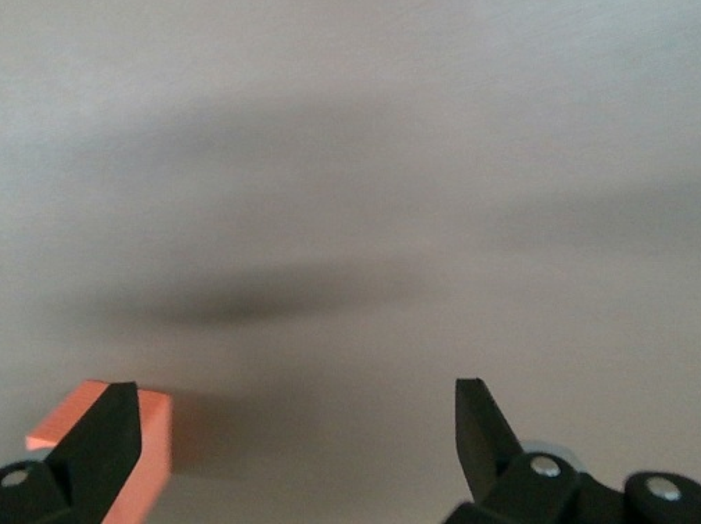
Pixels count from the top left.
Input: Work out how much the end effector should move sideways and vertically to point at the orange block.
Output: 101 mm left, then 134 mm down
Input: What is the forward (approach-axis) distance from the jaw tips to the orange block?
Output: Roughly 153 mm
